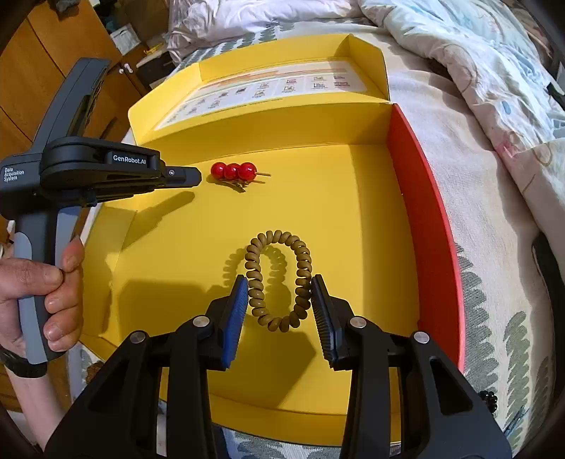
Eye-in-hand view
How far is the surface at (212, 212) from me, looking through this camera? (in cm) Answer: 21.0
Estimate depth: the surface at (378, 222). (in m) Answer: 0.164
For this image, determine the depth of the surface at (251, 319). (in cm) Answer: 14.8
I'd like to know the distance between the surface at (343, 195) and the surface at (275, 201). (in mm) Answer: 60
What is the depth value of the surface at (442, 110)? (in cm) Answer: 20.6
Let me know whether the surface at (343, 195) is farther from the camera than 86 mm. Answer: Yes.
